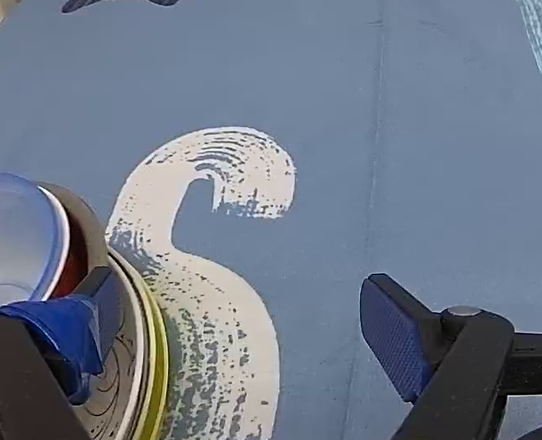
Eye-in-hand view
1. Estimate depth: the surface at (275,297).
Around 26.1 cm.
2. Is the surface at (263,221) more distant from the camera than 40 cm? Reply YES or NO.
NO.
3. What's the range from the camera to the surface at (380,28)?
Around 37.2 cm.
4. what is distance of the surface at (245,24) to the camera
Around 42.6 cm.
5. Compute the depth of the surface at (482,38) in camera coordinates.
Around 33.4 cm.
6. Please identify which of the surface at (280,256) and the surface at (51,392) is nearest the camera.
The surface at (51,392).
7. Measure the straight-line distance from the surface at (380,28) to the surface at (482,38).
Around 6.9 cm.
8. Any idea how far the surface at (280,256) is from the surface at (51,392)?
Around 20.6 cm.
